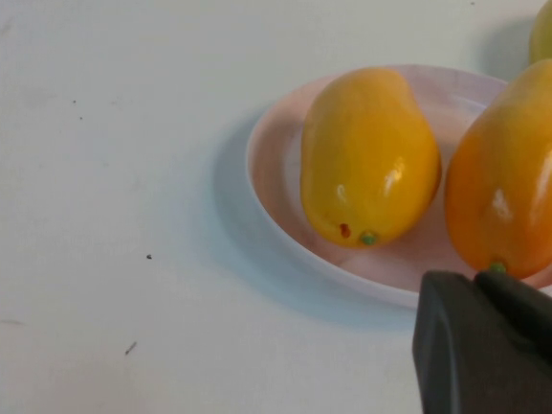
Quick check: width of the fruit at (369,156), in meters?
0.062 m

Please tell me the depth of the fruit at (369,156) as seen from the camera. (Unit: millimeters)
244 mm

